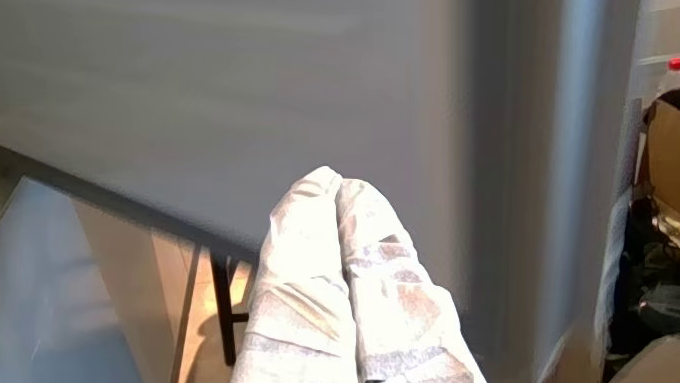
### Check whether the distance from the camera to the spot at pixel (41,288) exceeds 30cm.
Yes

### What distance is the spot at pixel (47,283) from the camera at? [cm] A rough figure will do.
67cm

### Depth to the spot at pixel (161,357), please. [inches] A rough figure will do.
49in

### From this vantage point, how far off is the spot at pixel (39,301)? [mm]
647mm

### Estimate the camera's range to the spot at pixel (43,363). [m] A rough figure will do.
0.62m

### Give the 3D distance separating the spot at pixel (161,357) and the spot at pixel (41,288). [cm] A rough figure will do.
64cm

